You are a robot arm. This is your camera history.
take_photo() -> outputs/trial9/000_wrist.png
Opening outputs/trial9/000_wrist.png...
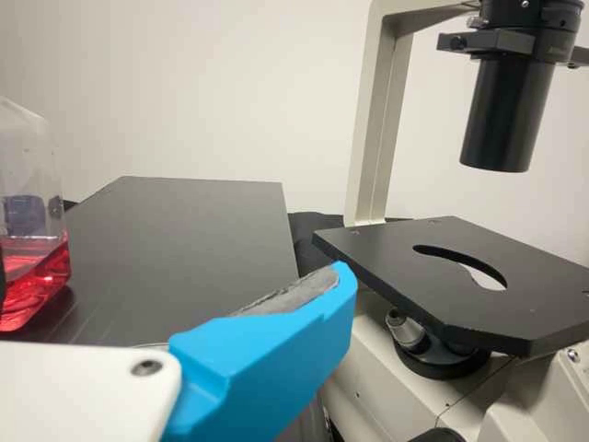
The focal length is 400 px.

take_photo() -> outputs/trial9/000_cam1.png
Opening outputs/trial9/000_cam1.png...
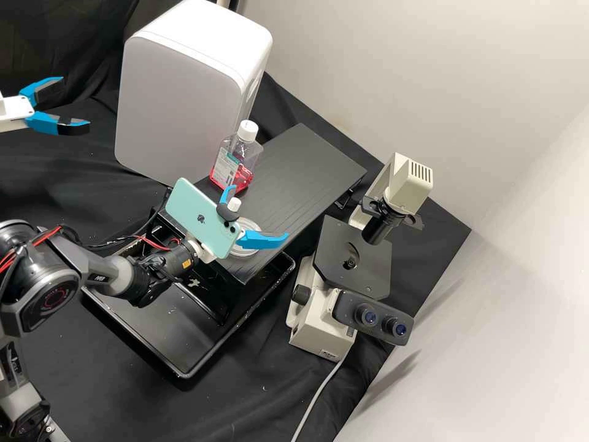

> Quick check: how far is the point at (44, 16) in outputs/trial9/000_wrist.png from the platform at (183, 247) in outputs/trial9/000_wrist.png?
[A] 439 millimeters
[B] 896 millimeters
B
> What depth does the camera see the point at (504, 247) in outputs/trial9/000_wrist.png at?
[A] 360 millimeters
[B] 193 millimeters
A
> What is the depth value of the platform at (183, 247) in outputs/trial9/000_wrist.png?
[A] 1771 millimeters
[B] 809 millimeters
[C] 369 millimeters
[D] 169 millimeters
C
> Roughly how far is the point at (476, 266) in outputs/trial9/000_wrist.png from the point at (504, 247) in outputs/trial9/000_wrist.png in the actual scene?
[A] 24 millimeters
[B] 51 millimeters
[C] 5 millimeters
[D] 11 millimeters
B
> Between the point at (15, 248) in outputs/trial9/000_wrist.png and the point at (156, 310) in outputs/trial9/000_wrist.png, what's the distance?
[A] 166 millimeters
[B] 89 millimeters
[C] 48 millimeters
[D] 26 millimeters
B
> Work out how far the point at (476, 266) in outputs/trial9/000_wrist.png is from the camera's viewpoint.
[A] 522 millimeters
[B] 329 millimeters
B
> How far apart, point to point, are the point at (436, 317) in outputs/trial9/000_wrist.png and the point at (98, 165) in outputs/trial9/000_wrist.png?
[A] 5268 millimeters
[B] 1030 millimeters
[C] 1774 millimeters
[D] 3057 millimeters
B
